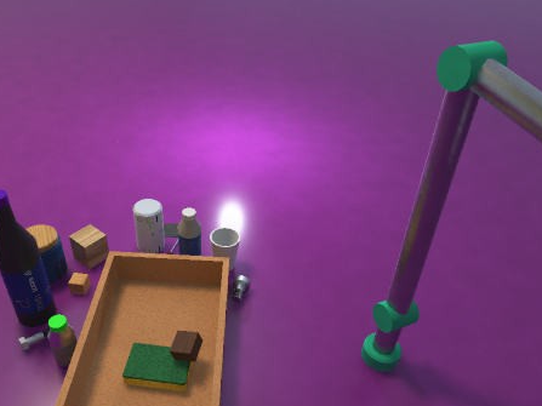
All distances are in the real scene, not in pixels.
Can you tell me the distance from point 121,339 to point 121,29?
6.217 feet

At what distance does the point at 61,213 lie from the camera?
123.2 centimetres

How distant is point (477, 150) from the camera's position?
5.470ft

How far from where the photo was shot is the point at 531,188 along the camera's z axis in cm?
150.6

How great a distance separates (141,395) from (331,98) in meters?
1.385

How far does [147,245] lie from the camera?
3.660 feet

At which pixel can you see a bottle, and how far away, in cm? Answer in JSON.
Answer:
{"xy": [21, 266], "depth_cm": 84.6}

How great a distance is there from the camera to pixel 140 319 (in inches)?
38.46

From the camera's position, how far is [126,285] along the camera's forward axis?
104.9cm

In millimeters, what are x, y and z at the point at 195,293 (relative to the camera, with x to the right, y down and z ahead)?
(-165, 200, 1047)

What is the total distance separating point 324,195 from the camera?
1.392 meters

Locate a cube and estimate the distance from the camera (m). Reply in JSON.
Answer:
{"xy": [79, 284], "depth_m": 1.000}

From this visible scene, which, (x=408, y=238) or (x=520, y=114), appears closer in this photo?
(x=520, y=114)

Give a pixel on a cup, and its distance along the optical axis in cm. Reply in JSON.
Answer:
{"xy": [226, 239], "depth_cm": 112.2}

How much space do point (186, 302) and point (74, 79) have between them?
1266 mm

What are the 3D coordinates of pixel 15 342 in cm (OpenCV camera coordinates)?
(-50.1, 27.3, 90.6)

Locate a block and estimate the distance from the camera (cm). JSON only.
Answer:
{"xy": [186, 346], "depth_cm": 85.8}

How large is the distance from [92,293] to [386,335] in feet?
2.004

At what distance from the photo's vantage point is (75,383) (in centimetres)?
79.3
